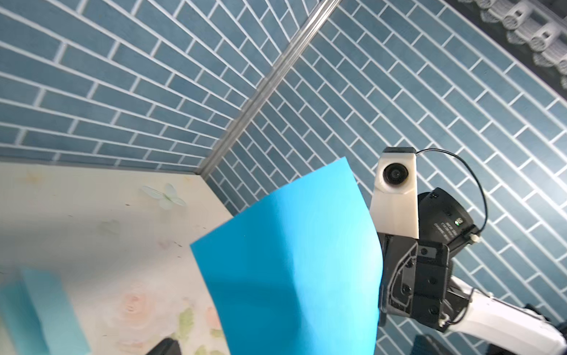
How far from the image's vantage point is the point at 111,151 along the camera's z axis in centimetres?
59.3

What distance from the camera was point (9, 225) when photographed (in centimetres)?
36.7

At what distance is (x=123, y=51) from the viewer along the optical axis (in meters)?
0.480

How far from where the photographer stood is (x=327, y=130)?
757 millimetres

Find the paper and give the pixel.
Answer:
(295, 289)

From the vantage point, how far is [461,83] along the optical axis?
0.630 meters

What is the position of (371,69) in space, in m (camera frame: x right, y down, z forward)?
(0.256, -0.286, 0.715)

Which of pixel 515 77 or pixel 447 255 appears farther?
pixel 515 77

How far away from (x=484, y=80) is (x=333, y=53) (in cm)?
40.2

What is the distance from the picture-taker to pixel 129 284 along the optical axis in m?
0.414

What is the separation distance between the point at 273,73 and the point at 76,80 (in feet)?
1.629

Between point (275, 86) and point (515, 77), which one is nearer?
point (515, 77)

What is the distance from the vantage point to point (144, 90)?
555mm

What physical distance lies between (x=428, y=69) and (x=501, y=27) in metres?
0.172

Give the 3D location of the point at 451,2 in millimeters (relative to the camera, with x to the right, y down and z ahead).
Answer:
(435, -417, 645)

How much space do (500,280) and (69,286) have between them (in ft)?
2.971

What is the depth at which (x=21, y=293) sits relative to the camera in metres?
0.315

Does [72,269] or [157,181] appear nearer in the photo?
[72,269]
